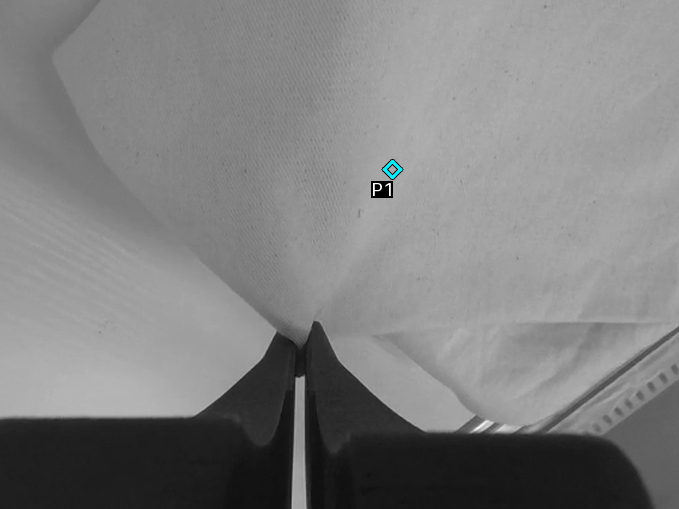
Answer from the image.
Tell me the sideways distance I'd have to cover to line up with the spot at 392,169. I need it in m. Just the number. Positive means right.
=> +0.028
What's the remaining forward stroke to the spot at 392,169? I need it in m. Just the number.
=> 0.036
